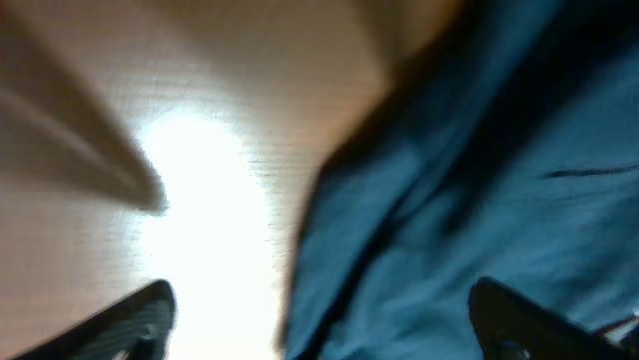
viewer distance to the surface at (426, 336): 0.19 m
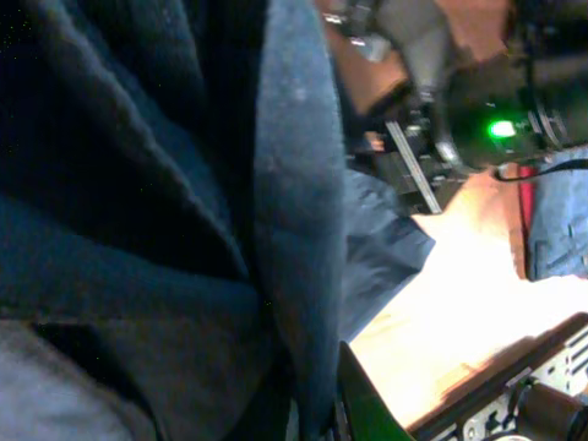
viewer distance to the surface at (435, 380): 0.39 m
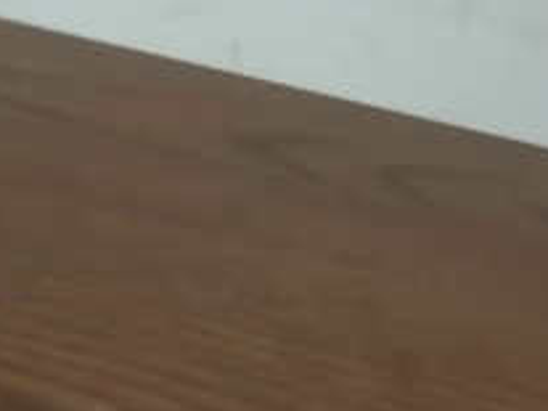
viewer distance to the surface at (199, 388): 0.35 m
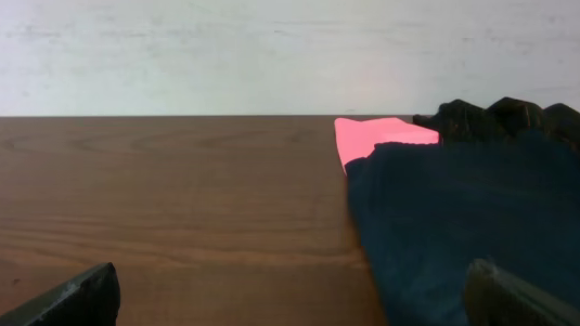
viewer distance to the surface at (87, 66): 0.57 m
